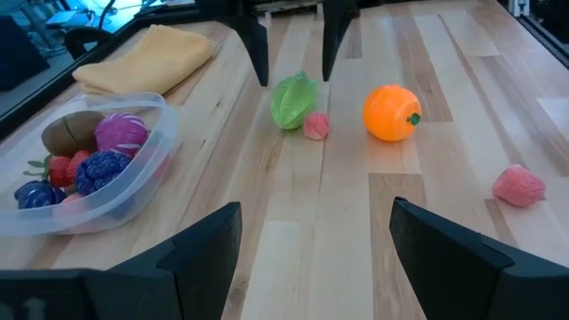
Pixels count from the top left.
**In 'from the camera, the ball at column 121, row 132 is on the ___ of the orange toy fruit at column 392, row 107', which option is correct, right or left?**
left

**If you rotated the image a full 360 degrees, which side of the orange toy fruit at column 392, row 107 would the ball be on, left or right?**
left

